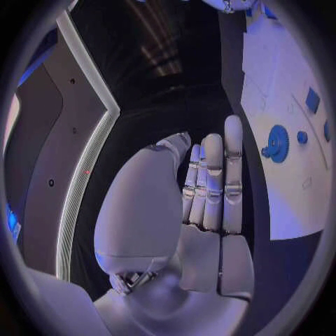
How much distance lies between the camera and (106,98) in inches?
57.22

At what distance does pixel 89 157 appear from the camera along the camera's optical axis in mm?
1300

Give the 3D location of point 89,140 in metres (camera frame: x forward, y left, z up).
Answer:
(1.324, 1.439, 0.398)

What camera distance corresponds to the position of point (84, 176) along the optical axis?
1.231 meters

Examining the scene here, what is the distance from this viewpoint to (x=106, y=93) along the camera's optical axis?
4.674 feet

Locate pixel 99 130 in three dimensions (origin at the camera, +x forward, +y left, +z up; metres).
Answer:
(1.411, 1.286, 0.549)

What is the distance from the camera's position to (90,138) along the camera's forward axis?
1.332m

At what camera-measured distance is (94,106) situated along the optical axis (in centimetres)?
132.4

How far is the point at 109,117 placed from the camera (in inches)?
60.89

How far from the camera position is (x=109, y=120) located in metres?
1.550

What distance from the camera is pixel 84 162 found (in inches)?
48.59
